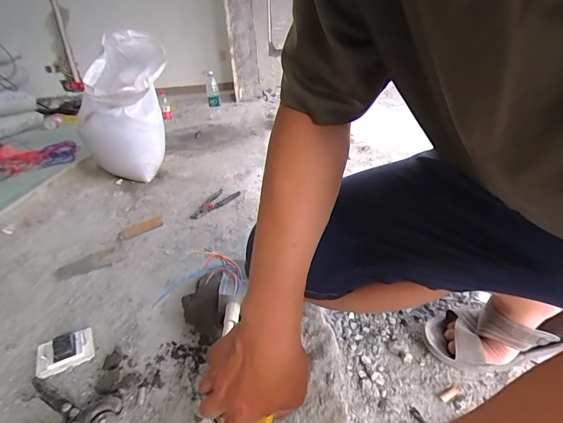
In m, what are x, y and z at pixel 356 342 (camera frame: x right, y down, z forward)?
(0.127, 0.221, 0.569)

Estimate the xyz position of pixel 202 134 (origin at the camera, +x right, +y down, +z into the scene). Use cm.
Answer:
(-45.4, -44.4, 193.6)

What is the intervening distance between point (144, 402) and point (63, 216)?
819 millimetres

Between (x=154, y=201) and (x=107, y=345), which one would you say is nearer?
(x=107, y=345)

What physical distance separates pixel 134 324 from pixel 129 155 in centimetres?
81.7

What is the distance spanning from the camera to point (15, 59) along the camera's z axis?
1.588m

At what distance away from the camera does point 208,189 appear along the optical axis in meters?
1.190

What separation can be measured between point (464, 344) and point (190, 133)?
1.782 m

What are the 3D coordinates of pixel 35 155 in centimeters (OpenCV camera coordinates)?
(-104.0, -23.5, 141.7)

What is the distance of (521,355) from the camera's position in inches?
20.09

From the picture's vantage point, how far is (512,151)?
209 millimetres

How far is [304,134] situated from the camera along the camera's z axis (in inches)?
12.74

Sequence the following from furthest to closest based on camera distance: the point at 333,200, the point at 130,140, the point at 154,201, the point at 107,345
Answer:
1. the point at 130,140
2. the point at 154,201
3. the point at 107,345
4. the point at 333,200

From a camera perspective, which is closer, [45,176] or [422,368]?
[422,368]

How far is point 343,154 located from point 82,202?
108.2cm

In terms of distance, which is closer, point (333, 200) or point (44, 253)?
point (333, 200)

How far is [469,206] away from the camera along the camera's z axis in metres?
0.367

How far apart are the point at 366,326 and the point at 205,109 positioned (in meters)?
2.142

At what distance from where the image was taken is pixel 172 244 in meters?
0.870

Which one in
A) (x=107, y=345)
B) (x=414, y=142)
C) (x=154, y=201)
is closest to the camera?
(x=107, y=345)

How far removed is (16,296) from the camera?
0.707m

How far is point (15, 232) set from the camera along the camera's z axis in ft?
3.188

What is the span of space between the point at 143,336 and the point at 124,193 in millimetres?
739
